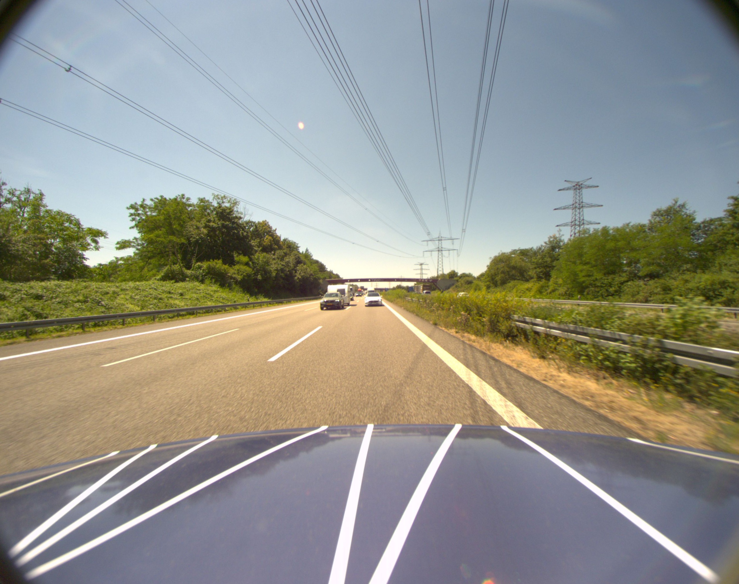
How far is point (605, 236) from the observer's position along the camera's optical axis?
30.3m

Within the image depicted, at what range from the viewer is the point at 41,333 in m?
11.8

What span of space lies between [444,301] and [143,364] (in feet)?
40.4

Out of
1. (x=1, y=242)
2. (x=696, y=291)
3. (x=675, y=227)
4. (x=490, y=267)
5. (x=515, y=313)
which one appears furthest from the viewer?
(x=490, y=267)

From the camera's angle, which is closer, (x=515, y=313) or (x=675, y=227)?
(x=515, y=313)

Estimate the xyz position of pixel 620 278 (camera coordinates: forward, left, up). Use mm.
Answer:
(27962, -26873, 1804)

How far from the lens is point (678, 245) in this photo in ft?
76.4

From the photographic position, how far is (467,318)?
10.3 m

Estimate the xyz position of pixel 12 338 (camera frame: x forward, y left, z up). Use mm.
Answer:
(10981, 15190, -1863)

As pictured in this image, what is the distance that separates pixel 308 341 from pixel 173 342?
5139mm

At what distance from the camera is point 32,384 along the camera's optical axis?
17.2 feet

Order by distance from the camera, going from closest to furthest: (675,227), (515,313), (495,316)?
(515,313) < (495,316) < (675,227)

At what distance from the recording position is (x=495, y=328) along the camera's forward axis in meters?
8.07

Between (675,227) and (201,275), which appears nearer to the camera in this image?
(675,227)

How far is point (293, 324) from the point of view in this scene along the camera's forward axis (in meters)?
14.0

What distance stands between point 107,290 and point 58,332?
7303 millimetres

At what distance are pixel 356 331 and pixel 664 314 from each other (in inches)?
977

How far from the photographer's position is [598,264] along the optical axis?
31.4 metres

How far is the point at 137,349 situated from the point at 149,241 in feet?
121

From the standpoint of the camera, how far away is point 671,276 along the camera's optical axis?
77.0 feet

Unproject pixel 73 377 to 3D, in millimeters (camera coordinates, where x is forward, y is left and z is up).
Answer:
(5601, 6408, -1789)

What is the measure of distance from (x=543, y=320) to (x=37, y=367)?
41.4ft

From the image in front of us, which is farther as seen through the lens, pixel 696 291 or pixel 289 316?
pixel 696 291
